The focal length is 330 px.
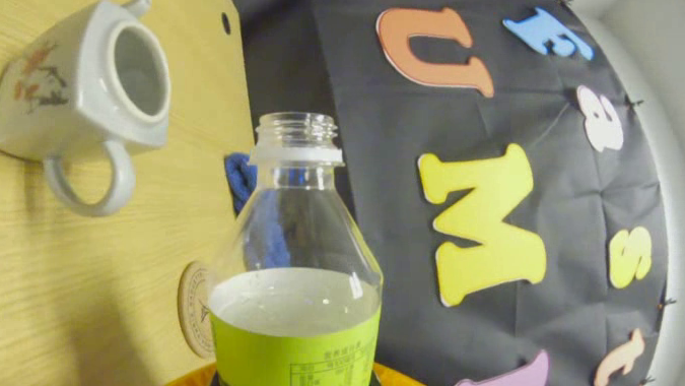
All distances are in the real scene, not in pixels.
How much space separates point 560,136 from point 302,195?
973mm

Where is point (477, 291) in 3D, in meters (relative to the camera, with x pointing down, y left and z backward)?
(0.237, -0.308, -0.656)

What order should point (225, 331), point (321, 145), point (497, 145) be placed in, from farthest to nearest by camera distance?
point (497, 145) > point (321, 145) > point (225, 331)

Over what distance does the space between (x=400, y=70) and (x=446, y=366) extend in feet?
2.58

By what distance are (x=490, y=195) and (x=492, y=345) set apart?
397 mm

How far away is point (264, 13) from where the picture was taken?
738 millimetres

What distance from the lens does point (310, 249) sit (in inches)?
3.84

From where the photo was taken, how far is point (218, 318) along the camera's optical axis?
0.299 ft

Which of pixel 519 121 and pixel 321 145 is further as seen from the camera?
pixel 519 121

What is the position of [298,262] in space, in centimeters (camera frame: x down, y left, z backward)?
(2.3, 1.3, -9.5)

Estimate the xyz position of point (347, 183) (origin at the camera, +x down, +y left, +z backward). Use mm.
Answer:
(-23, -11, -668)

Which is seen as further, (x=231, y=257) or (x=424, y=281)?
(x=424, y=281)

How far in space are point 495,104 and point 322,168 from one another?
82.8 centimetres

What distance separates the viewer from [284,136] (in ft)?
0.35

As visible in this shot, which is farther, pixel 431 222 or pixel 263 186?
pixel 431 222

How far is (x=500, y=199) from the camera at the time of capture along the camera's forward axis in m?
0.71

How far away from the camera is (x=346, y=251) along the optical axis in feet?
0.34

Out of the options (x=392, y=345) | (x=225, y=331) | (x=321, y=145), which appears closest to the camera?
(x=225, y=331)

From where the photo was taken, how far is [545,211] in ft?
2.38

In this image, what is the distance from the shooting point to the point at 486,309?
64.9cm

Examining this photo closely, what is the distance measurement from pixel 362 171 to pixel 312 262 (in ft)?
1.94

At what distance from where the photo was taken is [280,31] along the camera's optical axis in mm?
731

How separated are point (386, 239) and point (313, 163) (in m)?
0.57
